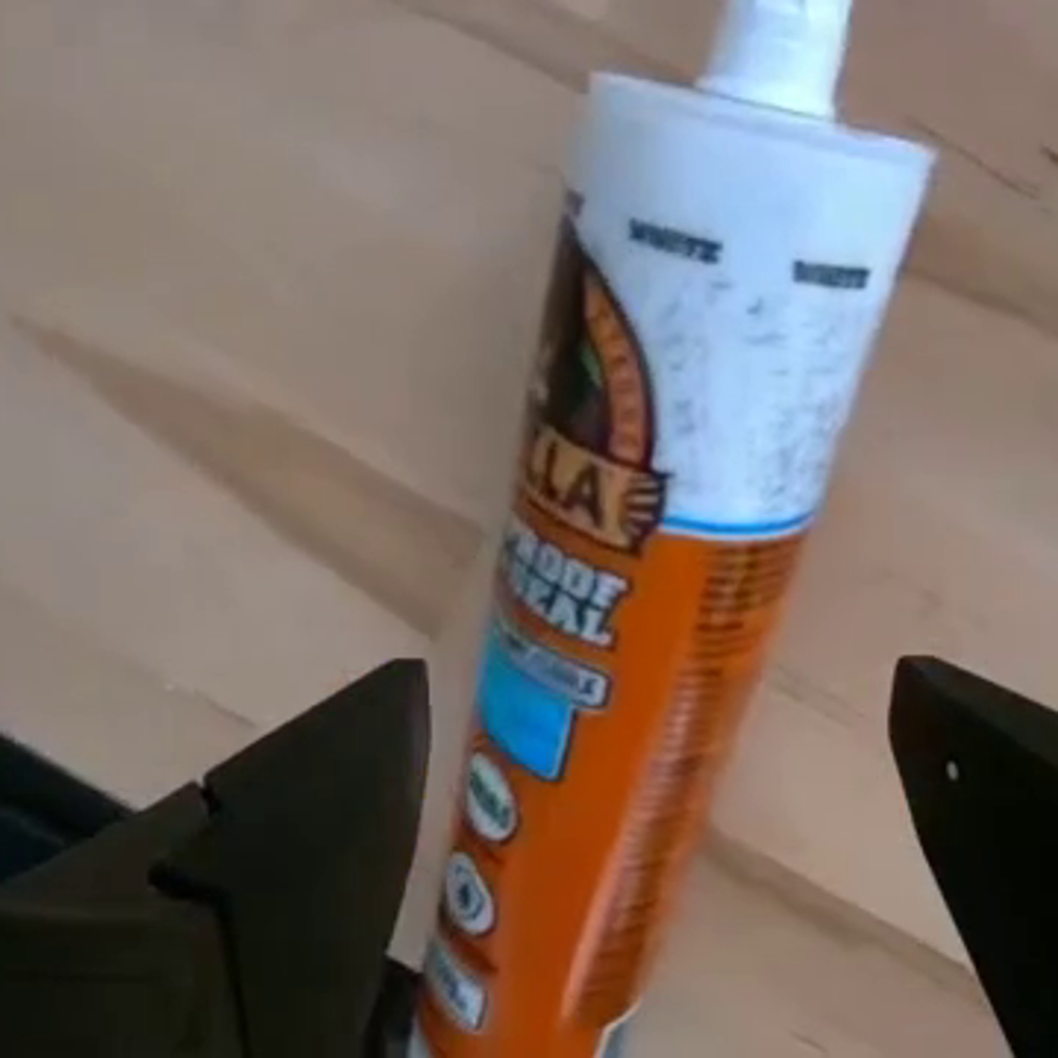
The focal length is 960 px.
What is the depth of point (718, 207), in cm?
11.7
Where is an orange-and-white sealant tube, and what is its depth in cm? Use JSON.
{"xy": [742, 207], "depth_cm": 11.6}
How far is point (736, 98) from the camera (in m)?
0.12
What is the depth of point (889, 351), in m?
0.17
